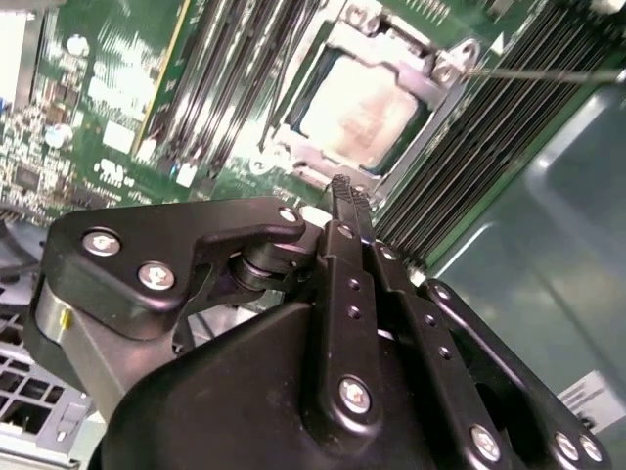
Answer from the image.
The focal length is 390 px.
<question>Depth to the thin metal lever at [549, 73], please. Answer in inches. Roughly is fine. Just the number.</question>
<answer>7</answer>
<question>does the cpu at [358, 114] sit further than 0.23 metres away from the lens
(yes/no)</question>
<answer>no</answer>
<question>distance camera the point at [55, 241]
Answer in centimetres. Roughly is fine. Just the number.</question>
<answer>7</answer>
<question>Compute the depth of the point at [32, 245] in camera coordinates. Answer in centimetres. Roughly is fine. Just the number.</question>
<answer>23</answer>
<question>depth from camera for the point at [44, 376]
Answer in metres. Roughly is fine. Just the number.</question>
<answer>0.22</answer>
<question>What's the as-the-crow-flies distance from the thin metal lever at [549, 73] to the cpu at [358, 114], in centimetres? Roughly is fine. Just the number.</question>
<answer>9</answer>
